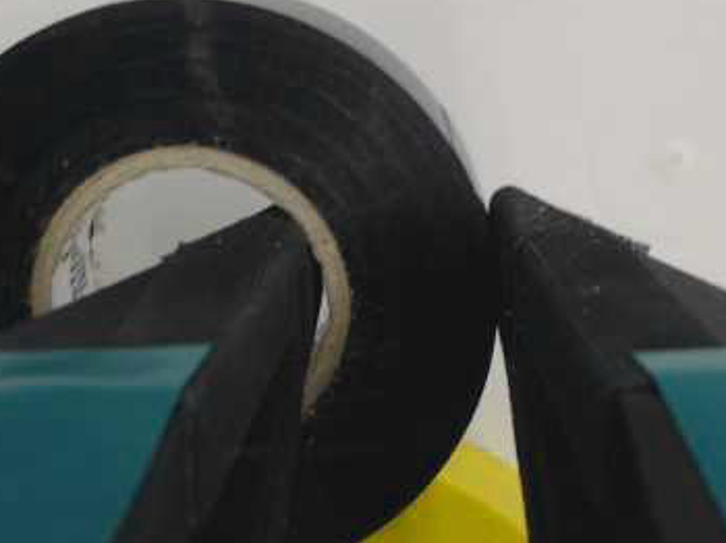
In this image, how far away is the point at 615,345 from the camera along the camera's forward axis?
0.11m

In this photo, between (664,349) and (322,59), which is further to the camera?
(322,59)

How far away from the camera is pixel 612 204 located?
19.7cm

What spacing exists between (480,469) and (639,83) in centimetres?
6.2

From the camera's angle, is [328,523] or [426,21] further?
[426,21]

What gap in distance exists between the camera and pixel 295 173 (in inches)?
5.42

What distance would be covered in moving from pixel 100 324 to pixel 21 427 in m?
0.03

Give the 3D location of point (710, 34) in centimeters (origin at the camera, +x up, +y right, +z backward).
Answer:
(3.5, 5.1, -19.0)

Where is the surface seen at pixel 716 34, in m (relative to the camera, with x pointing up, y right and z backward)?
(0.034, 0.051, -0.190)

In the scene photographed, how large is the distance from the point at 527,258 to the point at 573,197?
0.06 meters

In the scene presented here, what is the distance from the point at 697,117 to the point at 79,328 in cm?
11.3

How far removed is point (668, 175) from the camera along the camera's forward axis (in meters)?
0.20

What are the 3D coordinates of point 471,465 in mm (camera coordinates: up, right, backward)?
(-29, 16, -200)

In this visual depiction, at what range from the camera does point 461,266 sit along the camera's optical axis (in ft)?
0.46

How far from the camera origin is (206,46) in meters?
0.13

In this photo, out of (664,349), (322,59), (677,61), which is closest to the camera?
(664,349)

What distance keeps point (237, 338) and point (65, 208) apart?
0.04 m

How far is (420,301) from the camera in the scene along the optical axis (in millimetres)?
142

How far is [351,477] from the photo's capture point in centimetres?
14.8

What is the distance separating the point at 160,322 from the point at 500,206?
57 mm

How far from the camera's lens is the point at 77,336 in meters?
0.11

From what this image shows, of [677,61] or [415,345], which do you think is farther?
[677,61]

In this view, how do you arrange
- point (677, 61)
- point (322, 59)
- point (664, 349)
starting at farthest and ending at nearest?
point (677, 61), point (322, 59), point (664, 349)
